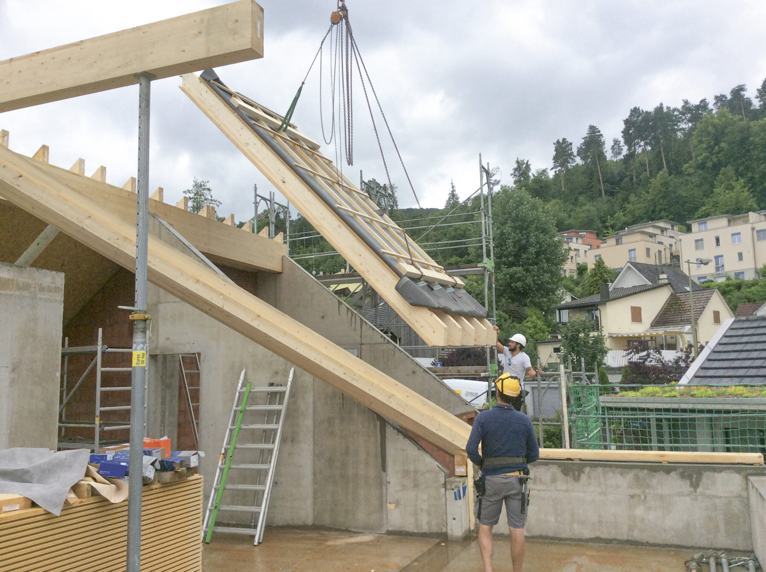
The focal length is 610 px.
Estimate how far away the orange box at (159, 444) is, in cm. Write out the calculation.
Endpoints: (143, 446), (170, 446)
Real size ≈ 22.7 cm
Size in the image = 170 - 143 = 27 px
Distance from the camera = focal length × real size / size in the image = 610 × 22.7 / 27 = 512.9 cm
